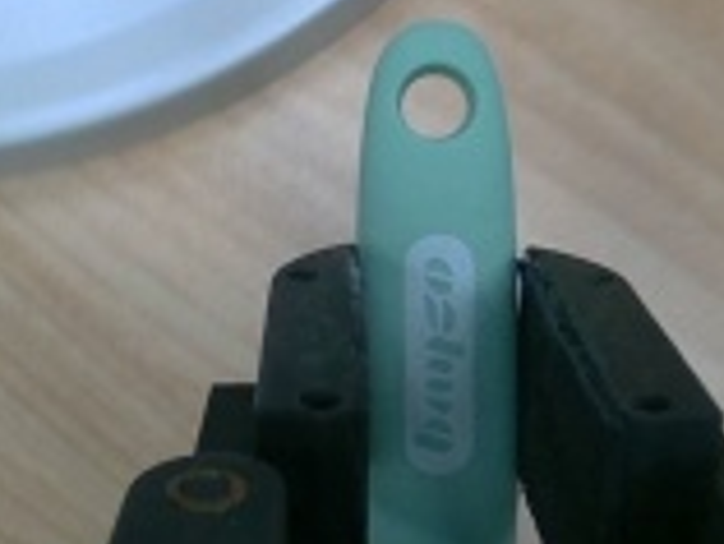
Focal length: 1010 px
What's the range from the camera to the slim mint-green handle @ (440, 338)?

9.1cm

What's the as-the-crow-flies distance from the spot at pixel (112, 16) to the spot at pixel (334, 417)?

9.1cm

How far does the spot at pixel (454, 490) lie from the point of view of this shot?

9.3cm

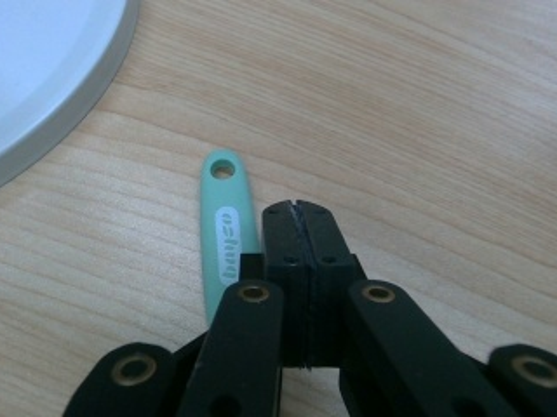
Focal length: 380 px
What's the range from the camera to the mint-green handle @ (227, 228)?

11.2cm

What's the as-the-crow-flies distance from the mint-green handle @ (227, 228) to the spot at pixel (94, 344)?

5.0cm

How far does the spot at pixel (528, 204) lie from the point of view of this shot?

13.3cm

